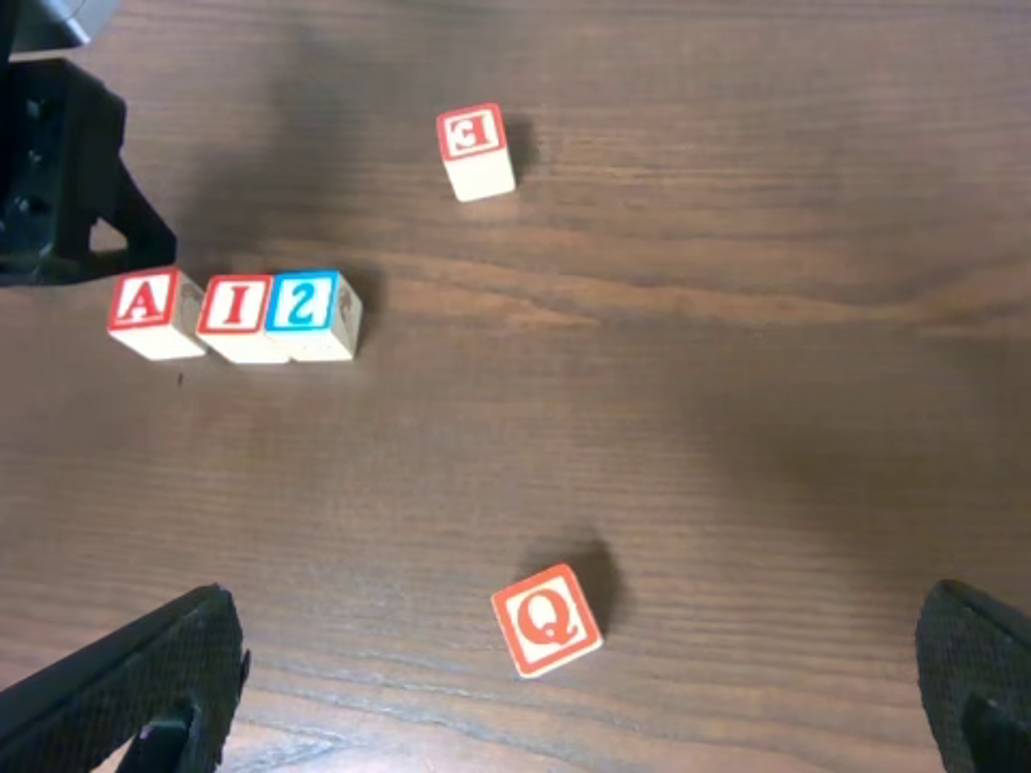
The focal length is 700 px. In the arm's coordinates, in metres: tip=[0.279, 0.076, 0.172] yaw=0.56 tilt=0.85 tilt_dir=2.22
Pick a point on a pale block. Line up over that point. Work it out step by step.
Pale block: at (314, 301)
Going straight down, the gripper lands at: (618, 675)
Gap right in the image ~ -0.126 m
Gap up in the image ~ 0.146 m
Image right, in the arm's axes = (cos(yaw), sin(yaw)) = (cos(0.56), sin(0.56)) = (0.847, 0.531)
Image up, in the arm's axes = (-sin(yaw), cos(yaw)) = (-0.531, 0.847)
Move = gap right * image right + gap up * image up = -0.126 * (0.847, 0.531) + 0.146 * (-0.531, 0.847) = (-0.184, 0.057) m
Goal = tip + move = (0.279, 0.076) + (-0.184, 0.057) = (0.095, 0.133) m
Length of the move = sqrt((-0.184)**2 + 0.057**2) = 0.193 m
Already lined up (within 0.02 m)? 0.193 >= 0.02, so no
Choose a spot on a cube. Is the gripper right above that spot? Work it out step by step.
Cube: at (473, 138)
Going straight down, the gripper lands at: (618, 675)
Gap right in the image ~ -0.061 m
Gap up in the image ~ 0.231 m
Image right, in the arm's axes = (cos(yaw), sin(yaw)) = (cos(0.56), sin(0.56)) = (0.847, 0.531)
Image up, in the arm's axes = (-sin(yaw), cos(yaw)) = (-0.531, 0.847)
Move = gap right * image right + gap up * image up = -0.061 * (0.847, 0.531) + 0.231 * (-0.531, 0.847) = (-0.174, 0.163) m
Goal = tip + move = (0.279, 0.076) + (-0.174, 0.163) = (0.105, 0.239) m
Length of the move = sqrt((-0.174)**2 + 0.163**2) = 0.238 m
Lined up (within 0.02 m)? 0.238 >= 0.02, so no
